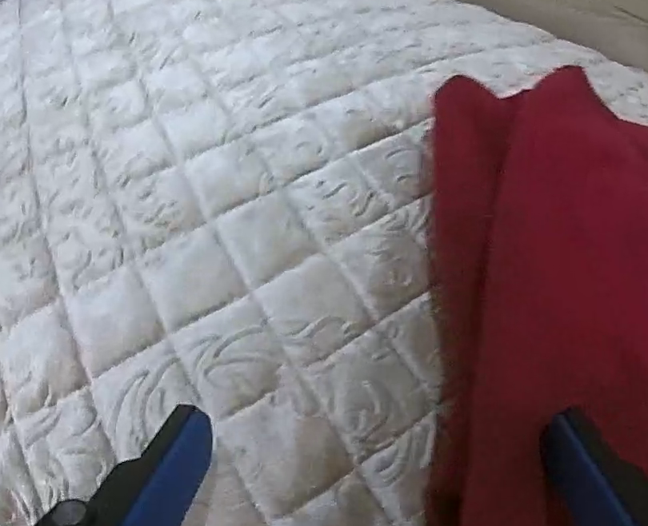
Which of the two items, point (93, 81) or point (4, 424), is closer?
point (4, 424)

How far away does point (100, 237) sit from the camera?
0.17 metres

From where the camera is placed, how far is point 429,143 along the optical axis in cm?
21.4

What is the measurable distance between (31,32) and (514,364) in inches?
13.07

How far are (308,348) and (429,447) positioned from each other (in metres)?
0.05

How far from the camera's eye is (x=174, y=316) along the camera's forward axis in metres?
0.16

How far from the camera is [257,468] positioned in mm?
134

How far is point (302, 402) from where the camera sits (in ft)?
0.48

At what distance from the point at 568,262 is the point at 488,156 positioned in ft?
0.18

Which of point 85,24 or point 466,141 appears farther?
point 85,24

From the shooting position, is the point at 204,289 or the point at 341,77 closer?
the point at 204,289

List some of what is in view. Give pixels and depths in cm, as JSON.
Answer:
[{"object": "white quilted bed cover", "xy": [94, 214], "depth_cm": 18.1}]

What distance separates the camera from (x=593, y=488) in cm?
8.0

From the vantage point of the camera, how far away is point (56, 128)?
0.675 ft

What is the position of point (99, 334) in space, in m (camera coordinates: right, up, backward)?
(-0.077, -0.024, -0.154)

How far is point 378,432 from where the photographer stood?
0.14 metres

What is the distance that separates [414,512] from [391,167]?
0.14 m

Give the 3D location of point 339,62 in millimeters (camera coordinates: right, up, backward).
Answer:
(6, 106, -245)
